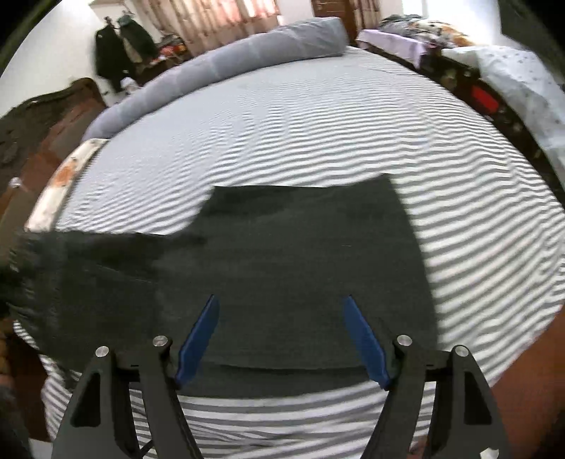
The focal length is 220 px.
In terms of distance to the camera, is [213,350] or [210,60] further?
[210,60]

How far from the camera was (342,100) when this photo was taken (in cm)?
40.9

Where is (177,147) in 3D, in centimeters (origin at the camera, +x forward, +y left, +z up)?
(44.1, 25.0, 22.2)

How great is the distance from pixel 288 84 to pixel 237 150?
350 millimetres

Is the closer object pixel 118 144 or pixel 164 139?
pixel 164 139

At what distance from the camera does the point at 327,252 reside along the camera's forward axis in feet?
0.741

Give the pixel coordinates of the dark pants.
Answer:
[282, 261]

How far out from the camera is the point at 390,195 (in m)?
0.244

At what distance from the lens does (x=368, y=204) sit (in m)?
0.243

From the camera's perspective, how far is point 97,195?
45.1 cm

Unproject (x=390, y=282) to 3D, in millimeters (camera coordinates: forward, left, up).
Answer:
(195, -108, -42)

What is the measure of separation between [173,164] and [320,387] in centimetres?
45.8

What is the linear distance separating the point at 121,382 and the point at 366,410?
0.195m

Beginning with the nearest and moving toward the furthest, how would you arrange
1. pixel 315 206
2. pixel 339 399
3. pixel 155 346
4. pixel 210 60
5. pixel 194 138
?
pixel 155 346, pixel 339 399, pixel 315 206, pixel 194 138, pixel 210 60

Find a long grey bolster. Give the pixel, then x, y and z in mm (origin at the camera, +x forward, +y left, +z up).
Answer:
(226, 67), at (687, 237, 733)

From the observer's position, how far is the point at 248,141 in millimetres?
373

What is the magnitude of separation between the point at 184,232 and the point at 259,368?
0.657ft

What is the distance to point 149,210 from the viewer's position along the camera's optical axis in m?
0.334

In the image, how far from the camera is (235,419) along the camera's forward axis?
160 millimetres

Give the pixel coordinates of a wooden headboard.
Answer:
[31,117]

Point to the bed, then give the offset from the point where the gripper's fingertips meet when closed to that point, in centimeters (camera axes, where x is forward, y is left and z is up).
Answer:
(317, 117), offset (25.0, -7.1, 28.1)
